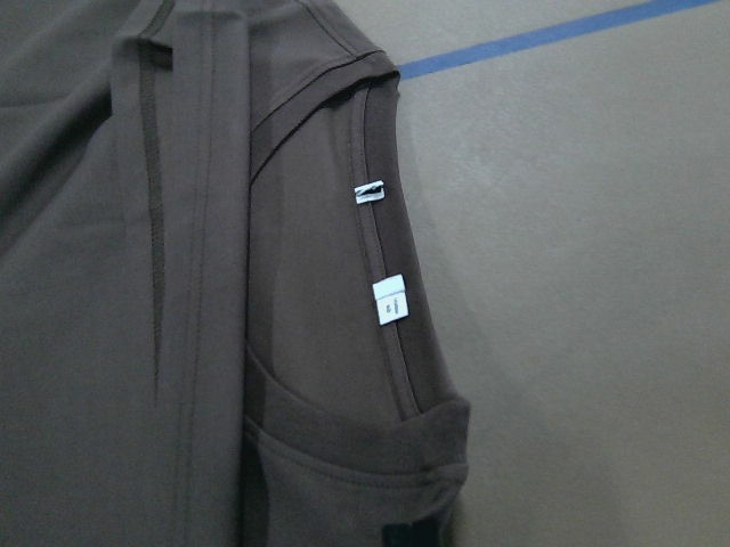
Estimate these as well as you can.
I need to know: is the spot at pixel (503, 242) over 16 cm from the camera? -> yes
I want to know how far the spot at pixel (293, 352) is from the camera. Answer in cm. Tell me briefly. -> Approximately 21.8 cm.
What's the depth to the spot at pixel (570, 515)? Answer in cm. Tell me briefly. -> Somewhere near 18.0 cm.
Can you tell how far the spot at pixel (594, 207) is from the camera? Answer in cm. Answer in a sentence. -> Its depth is about 22.3 cm.
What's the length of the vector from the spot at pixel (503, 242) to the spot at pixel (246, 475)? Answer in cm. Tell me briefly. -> Close to 13.9 cm.
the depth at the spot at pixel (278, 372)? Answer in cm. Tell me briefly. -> Looks like 21.6 cm.
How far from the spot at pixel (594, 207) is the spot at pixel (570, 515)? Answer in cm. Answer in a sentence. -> I'd say 12.2 cm.
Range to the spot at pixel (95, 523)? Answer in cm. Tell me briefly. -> Depth: 20.4 cm.
